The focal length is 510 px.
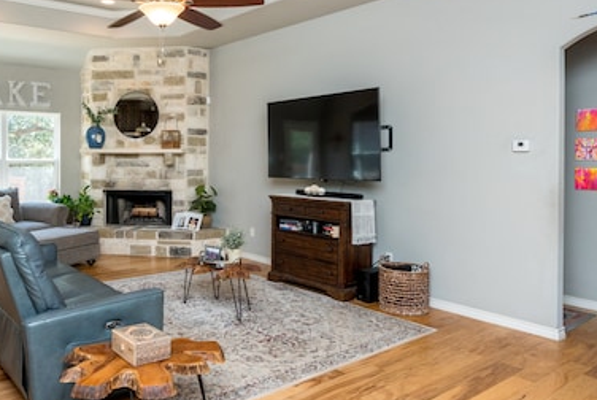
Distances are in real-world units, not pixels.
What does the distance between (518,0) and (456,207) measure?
173 centimetres

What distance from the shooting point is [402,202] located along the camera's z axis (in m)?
5.06

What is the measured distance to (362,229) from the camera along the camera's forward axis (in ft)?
16.5

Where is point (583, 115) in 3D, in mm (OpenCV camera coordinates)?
(2505, -773, 4916)

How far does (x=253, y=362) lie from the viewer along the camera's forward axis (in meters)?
3.38

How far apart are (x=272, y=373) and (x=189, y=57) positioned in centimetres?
490

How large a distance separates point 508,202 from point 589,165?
113 centimetres

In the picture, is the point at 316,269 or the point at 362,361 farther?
the point at 316,269

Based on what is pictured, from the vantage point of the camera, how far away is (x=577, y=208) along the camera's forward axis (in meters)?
5.04

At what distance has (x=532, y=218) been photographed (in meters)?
4.25

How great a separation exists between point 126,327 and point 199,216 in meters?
4.39

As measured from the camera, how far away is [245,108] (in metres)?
6.61

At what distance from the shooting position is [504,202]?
14.4ft

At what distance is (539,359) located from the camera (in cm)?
374

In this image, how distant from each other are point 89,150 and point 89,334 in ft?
16.0

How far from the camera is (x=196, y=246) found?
265 inches

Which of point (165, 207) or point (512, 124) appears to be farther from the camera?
point (165, 207)

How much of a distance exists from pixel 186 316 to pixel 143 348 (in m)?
2.02

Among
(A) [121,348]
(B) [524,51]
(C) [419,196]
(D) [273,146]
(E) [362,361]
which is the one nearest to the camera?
(A) [121,348]

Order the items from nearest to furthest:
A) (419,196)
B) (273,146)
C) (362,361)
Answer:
(362,361), (419,196), (273,146)

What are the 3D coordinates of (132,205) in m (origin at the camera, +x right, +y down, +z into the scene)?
(-2.39, 0.08, 7.13)

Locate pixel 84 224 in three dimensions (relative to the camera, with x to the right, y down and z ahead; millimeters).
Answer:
(-2952, 343, 6800)

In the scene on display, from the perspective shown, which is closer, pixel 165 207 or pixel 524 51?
pixel 524 51
